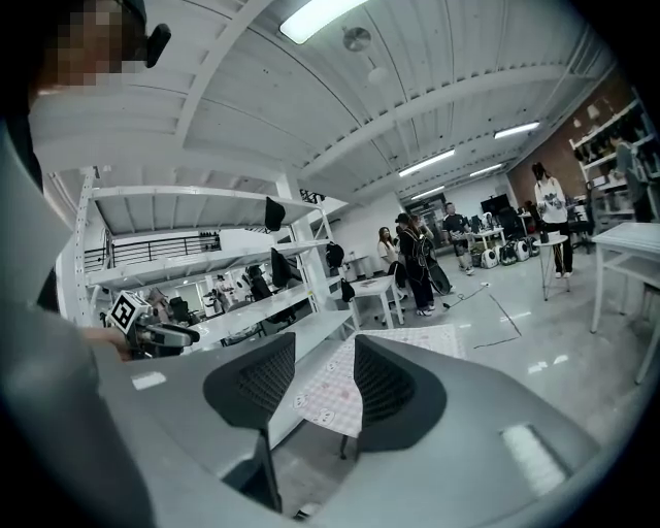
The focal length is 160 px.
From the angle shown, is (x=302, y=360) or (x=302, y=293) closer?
(x=302, y=293)

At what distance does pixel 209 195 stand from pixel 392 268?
2314mm

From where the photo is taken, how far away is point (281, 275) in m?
1.014

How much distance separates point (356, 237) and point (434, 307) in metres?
3.230

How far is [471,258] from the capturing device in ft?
9.675

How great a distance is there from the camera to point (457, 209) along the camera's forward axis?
4234 mm

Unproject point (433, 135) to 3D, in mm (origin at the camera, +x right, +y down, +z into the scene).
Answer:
(1900, -2226, 2051)

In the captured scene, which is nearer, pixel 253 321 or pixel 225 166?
pixel 253 321

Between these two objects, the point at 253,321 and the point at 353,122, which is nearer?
the point at 253,321

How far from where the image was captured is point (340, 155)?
2048 millimetres

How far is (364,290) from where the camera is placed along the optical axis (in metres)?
1.825

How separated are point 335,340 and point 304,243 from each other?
138.2 centimetres

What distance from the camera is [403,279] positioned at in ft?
7.047

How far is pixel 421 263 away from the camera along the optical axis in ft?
6.503

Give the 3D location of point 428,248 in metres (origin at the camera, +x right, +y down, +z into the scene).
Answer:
(1.439, -0.156, 2.016)

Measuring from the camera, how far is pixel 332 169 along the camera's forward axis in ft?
8.917

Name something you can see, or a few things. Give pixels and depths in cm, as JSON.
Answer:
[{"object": "tablecloth", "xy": [339, 388], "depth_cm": 58.1}]

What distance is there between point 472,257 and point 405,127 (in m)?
3.168
